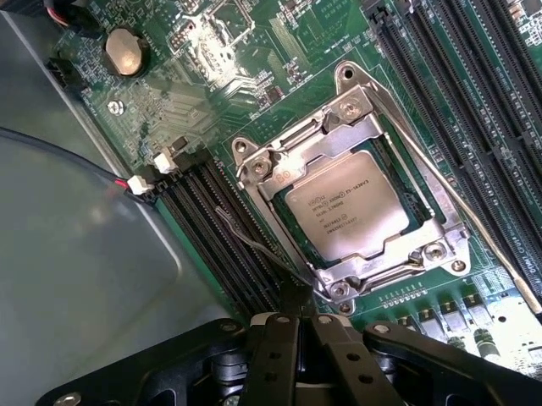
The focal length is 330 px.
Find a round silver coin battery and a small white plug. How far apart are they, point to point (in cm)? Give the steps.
Round silver coin battery: pixel (125, 49), depth ≈ 15.3 cm
Small white plug: pixel (141, 184), depth ≈ 16.0 cm
Offset in the image plane ≈ 6.3 cm
Depth offset = 16.0 − 15.3 = 0.7 cm
Straight-line distance = √(offset in the image plane² + depth offset²) = √(6.3² + 0.7²) = 6.3 cm
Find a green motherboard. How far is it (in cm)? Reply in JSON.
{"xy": [211, 94], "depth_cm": 15.4}
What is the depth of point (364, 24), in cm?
12.6
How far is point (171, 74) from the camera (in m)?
0.156
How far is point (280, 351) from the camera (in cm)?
9.0
